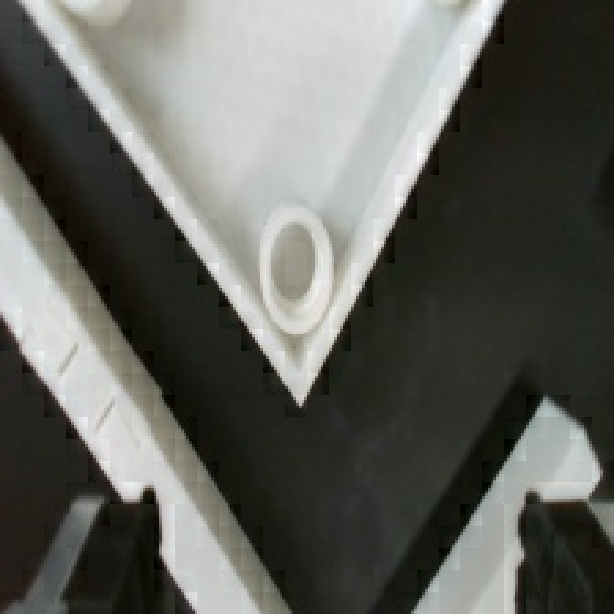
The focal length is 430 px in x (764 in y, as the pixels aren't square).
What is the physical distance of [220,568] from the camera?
0.198 m

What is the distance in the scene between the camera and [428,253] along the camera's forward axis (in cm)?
22.7

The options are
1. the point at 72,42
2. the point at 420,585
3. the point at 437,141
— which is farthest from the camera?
the point at 420,585

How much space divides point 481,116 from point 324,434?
0.123m

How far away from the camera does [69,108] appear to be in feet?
0.632

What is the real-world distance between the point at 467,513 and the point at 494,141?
0.117 metres

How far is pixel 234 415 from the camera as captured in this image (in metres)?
0.218

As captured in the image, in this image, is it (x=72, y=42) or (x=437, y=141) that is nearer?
(x=72, y=42)

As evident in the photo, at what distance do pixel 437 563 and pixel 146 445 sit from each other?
6.35 inches

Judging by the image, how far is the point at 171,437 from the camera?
0.666 ft

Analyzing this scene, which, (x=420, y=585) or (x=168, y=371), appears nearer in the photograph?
(x=168, y=371)

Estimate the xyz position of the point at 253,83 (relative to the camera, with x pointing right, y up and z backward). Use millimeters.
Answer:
(-27, 57, -202)

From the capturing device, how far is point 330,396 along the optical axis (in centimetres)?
22.6

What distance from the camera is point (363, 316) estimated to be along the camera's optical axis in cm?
22.5

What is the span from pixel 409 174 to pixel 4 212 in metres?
0.167

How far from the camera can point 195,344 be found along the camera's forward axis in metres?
0.212

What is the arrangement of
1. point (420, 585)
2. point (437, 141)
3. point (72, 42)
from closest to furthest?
point (72, 42) < point (437, 141) < point (420, 585)

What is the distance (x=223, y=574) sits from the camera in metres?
0.198

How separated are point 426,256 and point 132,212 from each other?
146 millimetres

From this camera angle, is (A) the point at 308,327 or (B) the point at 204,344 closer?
(A) the point at 308,327

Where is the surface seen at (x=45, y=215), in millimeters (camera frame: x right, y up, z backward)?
(-119, 22, -194)

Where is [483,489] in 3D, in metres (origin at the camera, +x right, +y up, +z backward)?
(0.098, -0.060, -0.246)

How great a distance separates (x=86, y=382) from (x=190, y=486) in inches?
2.00
